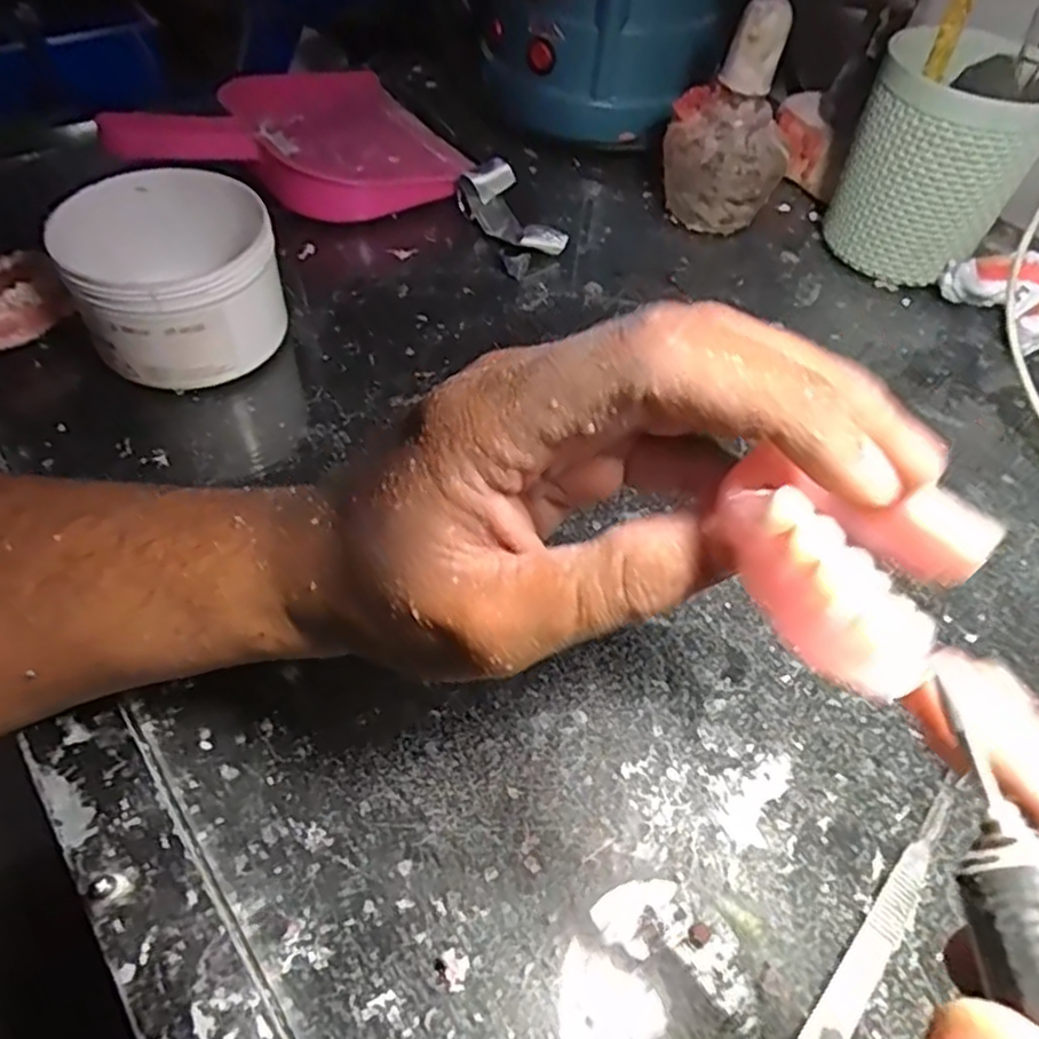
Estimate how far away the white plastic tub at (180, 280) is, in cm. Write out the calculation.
Edge pixels: (47, 255), (276, 255)
Real size ~ 10.9 cm
Size in pixels = 276 - 47 = 229 px
Focal length ~ 750 px
Depth = focal length * real size / size in pixels = 750 * 10.9 / 229 = 35.7 cm
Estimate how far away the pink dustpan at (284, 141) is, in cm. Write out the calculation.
Edge pixels: (102, 146), (454, 148)
Real size ~ 22.1 cm
Size in pixels = sqrt((454 - 102)**2 + (148 - 146)**2) = 352 px
Depth = focal length * real size / size in pixels = 750 * 22.1 / 352 = 47.1 cm
